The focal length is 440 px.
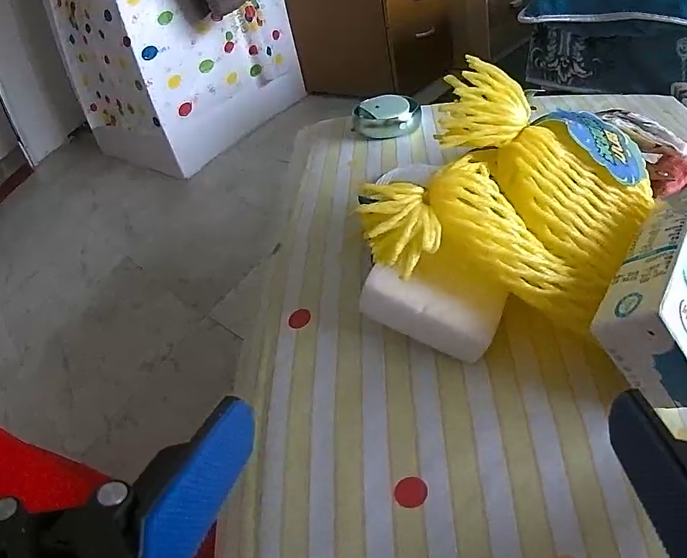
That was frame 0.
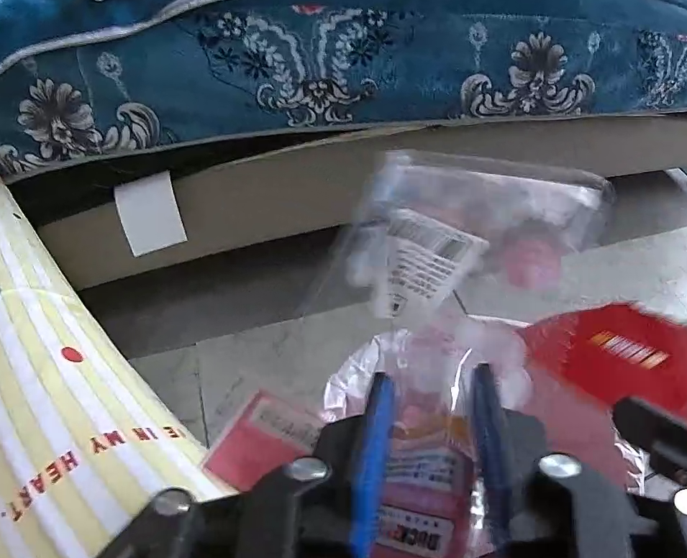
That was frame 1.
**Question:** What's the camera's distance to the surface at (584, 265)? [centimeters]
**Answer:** Its depth is about 78.1 cm.

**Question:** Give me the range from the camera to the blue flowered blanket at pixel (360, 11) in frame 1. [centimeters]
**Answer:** About 40.8 cm from the camera.

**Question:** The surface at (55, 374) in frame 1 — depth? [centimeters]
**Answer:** Around 20.5 cm.

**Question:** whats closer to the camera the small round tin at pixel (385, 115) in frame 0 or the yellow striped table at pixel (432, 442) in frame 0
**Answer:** The yellow striped table is in front.

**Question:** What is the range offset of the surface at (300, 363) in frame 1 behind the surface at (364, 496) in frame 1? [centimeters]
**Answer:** Just about 60.2 cm.

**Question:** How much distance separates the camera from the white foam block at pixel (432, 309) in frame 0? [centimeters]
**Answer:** It's 21.2 cm away.

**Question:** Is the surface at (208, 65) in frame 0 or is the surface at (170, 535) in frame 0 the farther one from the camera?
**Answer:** The farther one is the surface at (208, 65) in frame 0.

